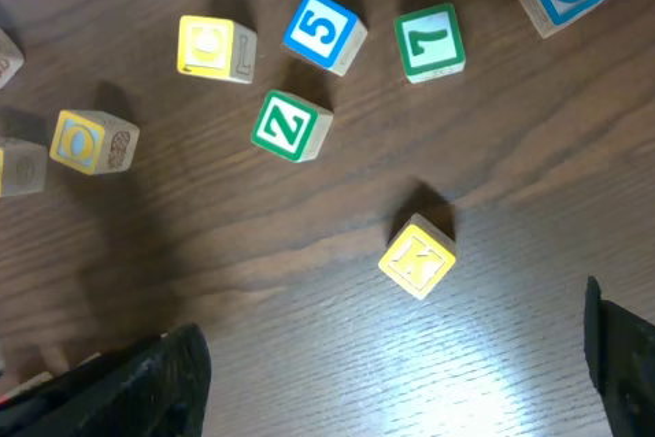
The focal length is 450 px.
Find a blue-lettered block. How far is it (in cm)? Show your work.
Position in the image: (326, 33)
Opposite edges: (295, 16), (358, 51)
Size in the image = √((358 - 295)² + (51 - 16)²) = 72 px
True size ≈ 3.8 cm
Distance from the camera = focal length × true size / size in the image = 450 × 3.8 / 72 = 23.8 cm
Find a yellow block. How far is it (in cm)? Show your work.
Position in the image: (204, 55)
Opposite edges: (203, 75), (207, 18)
Size in the image = √((207 - 203)² + (75 - 18)²) = 57 px
True size ≈ 2.9 cm
Distance from the camera = focal length × true size / size in the image = 450 × 2.9 / 57 = 22.9 cm
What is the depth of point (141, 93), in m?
0.274
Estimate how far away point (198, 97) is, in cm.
27.0
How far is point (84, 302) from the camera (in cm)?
29.8
